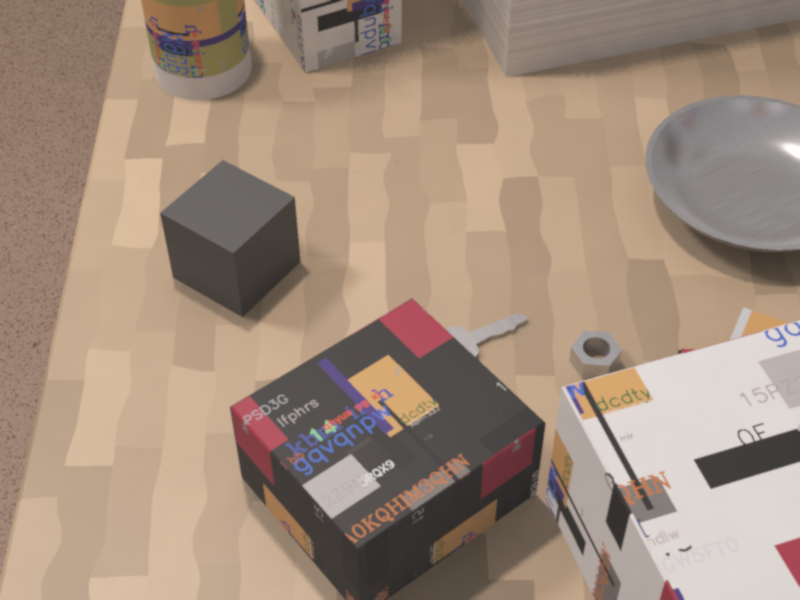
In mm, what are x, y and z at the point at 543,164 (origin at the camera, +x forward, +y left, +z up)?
(668, -73, 69)

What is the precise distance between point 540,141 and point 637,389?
0.29 meters

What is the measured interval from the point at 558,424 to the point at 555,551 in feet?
0.35

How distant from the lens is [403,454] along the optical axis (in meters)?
0.49

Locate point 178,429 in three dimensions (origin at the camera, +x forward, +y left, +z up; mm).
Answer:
(559, 95, -55)

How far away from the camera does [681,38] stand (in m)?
0.73

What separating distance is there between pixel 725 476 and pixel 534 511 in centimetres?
14.9

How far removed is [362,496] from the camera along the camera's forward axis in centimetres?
47.7

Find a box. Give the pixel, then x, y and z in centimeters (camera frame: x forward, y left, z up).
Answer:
(388, 452), at (49.0, 0.4, -5.7)

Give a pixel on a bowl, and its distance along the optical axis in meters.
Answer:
(732, 170), 0.659 meters

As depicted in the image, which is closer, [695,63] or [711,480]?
[711,480]

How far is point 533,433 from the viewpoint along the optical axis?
49.8cm

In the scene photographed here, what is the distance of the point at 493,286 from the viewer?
0.61m

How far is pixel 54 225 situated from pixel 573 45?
42.29 inches

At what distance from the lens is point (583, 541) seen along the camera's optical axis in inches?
17.08

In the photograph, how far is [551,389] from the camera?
572 mm

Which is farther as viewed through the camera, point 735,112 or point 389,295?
point 735,112

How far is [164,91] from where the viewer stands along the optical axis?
2.322 feet
